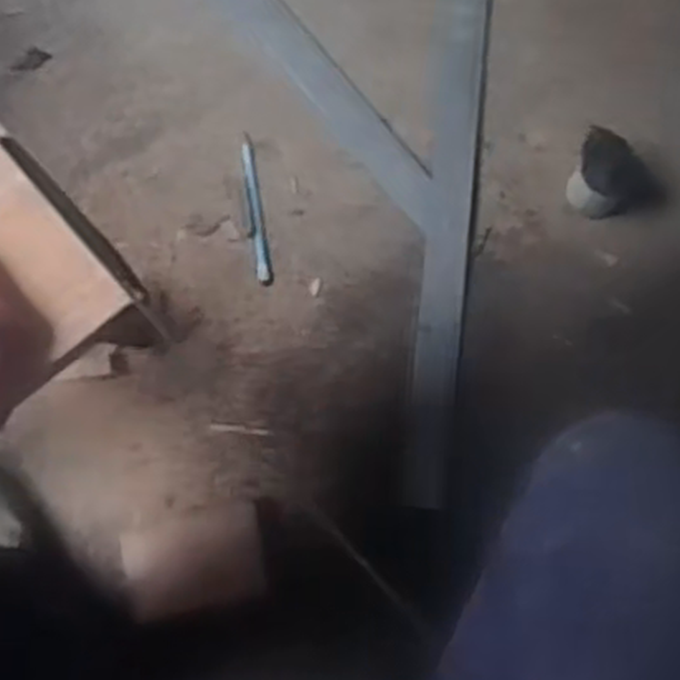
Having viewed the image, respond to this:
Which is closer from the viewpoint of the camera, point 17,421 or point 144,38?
point 17,421

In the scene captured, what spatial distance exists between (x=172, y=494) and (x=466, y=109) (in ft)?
1.58

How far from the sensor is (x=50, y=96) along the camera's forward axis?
1.00m

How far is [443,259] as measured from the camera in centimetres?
96.3

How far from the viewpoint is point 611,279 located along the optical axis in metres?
0.96

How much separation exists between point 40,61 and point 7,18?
0.178ft

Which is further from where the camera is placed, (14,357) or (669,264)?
(669,264)

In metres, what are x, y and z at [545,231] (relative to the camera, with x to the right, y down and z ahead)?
(0.211, -0.111, 0.986)

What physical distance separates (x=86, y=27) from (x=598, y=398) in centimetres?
64.2

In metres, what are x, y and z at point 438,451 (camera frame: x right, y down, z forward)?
(0.096, 0.109, 0.955)

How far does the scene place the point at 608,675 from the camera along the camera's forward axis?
52.9 centimetres

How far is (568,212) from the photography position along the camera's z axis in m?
0.98

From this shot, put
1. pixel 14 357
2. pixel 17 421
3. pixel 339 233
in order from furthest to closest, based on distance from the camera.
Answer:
pixel 339 233 > pixel 17 421 > pixel 14 357

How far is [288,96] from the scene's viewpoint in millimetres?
997

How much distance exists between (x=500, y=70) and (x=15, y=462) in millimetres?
617

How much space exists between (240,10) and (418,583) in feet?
1.98

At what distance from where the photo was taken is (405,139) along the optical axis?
99.5 centimetres

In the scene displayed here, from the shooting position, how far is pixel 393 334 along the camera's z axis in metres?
0.98

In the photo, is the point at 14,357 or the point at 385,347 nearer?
the point at 14,357

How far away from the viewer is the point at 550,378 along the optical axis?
0.95m

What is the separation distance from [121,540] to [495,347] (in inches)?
15.59

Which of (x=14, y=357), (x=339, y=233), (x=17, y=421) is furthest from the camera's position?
(x=339, y=233)

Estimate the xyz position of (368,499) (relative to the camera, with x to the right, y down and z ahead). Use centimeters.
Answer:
(2.9, 15.6, 96.6)
